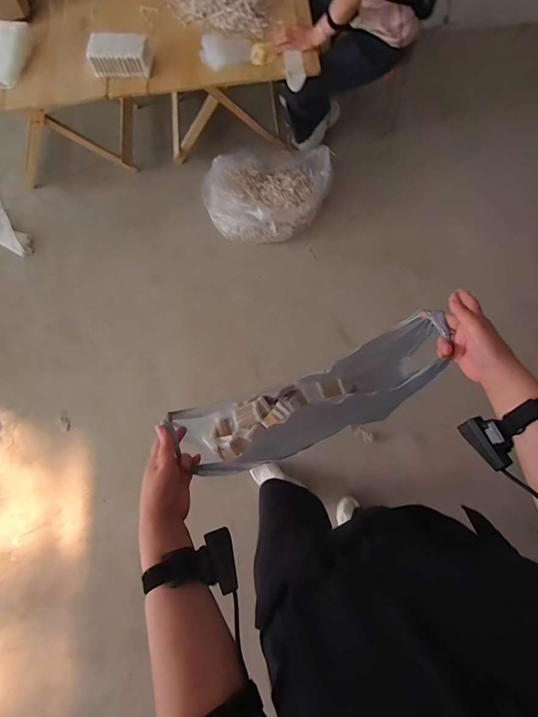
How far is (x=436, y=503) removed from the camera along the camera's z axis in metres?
1.457

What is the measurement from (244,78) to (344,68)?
529mm

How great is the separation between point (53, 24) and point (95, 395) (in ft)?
4.781

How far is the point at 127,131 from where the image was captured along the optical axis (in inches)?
70.90

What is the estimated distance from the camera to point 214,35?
131.1cm

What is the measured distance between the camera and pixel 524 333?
1867mm

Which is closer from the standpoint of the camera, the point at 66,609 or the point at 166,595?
the point at 166,595

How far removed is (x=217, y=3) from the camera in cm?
136.0

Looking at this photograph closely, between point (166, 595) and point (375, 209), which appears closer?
point (166, 595)

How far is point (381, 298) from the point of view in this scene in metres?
1.650

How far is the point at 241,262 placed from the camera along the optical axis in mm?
1699

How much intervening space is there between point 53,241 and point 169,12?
1053mm

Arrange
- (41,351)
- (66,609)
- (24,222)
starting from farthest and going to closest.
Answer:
(24,222)
(41,351)
(66,609)

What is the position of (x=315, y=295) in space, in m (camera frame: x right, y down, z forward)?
(0.213, -0.292, 1.676)

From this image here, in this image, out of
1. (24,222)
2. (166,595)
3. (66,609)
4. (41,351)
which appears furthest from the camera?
(24,222)

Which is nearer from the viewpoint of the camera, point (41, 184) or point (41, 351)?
point (41, 351)

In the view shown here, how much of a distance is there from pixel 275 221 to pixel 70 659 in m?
1.809

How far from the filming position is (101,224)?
1730 mm

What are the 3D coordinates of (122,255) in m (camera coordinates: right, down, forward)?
(-0.686, -0.482, 1.701)

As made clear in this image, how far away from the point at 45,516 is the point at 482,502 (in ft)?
5.401

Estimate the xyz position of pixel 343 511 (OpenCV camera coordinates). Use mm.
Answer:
(265, 547, 1298)

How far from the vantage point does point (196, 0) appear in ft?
4.574

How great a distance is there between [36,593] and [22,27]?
204.0cm
